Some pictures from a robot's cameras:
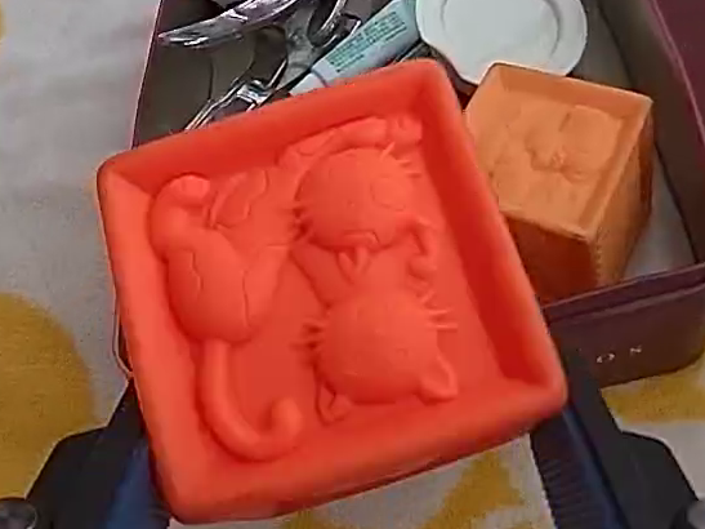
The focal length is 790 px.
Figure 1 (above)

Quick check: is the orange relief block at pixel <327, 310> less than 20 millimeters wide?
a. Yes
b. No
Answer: b
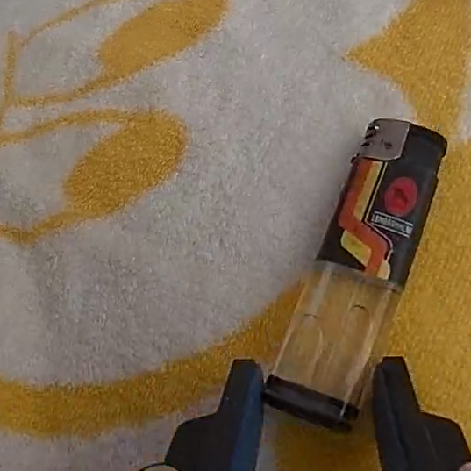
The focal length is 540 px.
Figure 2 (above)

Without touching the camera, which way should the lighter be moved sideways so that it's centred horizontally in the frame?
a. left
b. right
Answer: a
